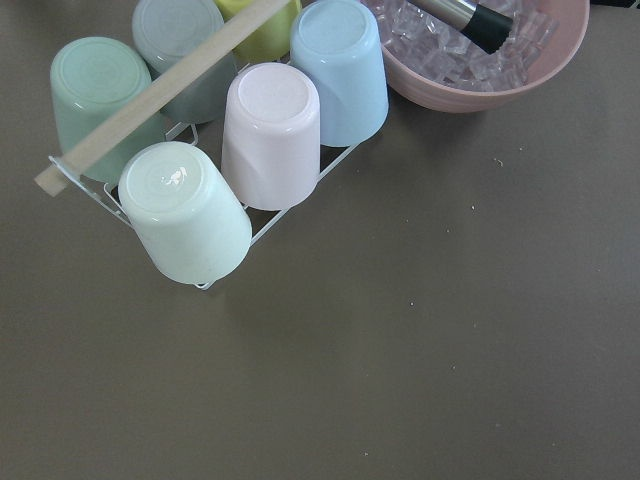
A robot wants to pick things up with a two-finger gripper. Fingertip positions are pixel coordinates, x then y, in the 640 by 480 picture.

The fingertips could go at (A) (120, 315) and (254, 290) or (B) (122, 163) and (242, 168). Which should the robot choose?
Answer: B

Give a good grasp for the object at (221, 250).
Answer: [[119, 207], [242, 200]]

